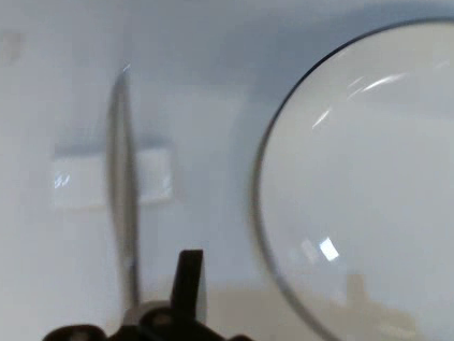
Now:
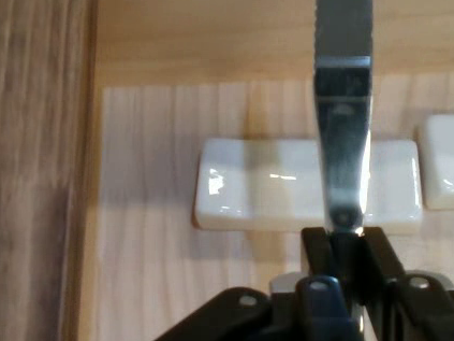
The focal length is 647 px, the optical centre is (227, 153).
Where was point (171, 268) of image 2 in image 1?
out of view
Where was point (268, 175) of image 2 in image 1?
out of view
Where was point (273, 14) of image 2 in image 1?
out of view
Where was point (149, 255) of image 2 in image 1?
out of view
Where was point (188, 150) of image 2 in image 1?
out of view
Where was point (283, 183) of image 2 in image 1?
out of view
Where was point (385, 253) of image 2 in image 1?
on the gripper
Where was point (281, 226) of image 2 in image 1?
out of view
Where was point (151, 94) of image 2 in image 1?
out of view
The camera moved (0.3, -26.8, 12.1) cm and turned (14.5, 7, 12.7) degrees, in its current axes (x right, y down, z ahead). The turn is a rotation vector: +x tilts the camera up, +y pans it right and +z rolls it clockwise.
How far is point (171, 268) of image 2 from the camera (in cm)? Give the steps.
In image 1: out of view, so can't triangulate
Estimated depth ≈ 31.5 cm
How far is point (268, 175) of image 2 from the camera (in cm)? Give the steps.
In image 1: out of view, so can't triangulate
Estimated depth ≈ 30.6 cm
